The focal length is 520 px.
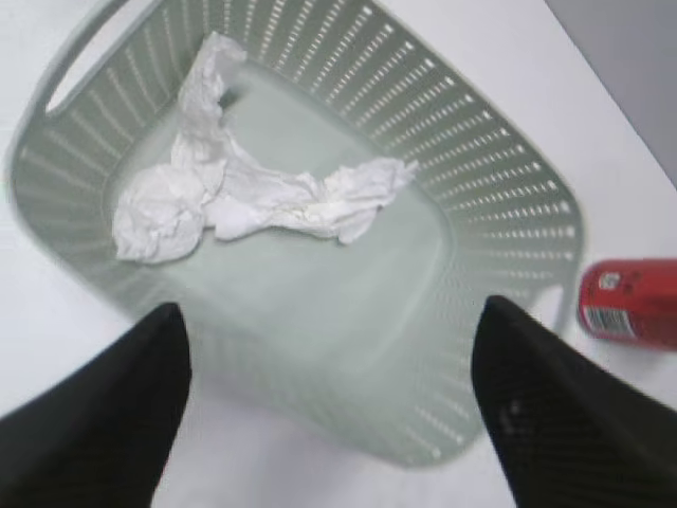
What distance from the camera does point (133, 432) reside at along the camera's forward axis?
90mm

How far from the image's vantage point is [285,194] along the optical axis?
24.7 cm

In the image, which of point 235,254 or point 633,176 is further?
point 633,176

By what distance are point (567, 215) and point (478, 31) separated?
0.139 m

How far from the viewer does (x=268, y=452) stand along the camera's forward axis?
0.275 meters

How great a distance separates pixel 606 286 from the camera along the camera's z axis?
305mm

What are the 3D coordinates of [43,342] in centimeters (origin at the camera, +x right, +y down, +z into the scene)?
(-13.9, 5.0, 24.5)

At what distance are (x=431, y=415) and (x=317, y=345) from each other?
7.2cm

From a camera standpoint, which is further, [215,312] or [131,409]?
[215,312]

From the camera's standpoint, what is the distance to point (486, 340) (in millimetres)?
113

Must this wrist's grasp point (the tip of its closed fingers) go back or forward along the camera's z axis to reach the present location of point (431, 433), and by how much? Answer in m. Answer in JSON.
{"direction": "forward", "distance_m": 0.103}

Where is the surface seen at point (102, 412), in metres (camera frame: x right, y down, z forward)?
(-0.035, 0.026, 0.078)

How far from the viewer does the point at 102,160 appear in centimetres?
22.5

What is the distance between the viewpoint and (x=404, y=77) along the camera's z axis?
22.7 cm

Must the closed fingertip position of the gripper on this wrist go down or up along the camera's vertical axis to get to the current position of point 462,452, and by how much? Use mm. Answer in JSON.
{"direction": "down", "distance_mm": 62}

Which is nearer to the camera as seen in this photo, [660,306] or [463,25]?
[660,306]

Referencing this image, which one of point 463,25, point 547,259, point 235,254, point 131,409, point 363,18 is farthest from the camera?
point 463,25

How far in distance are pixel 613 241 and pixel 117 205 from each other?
292mm

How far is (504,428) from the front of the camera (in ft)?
0.348

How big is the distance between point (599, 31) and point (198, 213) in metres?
0.253

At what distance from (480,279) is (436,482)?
126 millimetres

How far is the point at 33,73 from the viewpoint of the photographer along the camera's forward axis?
24.5 centimetres

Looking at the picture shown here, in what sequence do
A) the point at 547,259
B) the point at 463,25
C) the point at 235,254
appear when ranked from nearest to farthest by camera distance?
the point at 547,259 < the point at 235,254 < the point at 463,25

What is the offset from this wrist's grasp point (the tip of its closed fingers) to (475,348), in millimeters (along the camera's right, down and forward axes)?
(33, 1, 1)

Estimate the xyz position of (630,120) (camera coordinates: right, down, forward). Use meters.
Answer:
(0.186, -0.073, 0.336)

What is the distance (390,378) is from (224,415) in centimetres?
8.8

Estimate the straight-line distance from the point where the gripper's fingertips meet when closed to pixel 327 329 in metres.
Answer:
0.160
